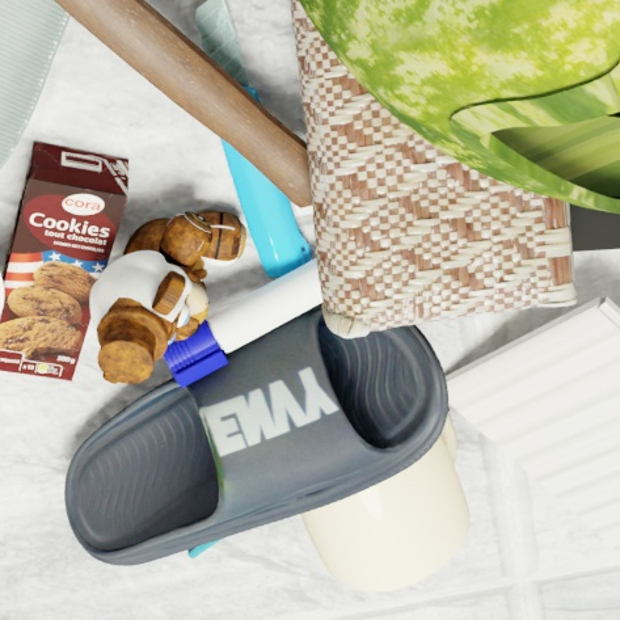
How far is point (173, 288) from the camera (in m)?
0.596
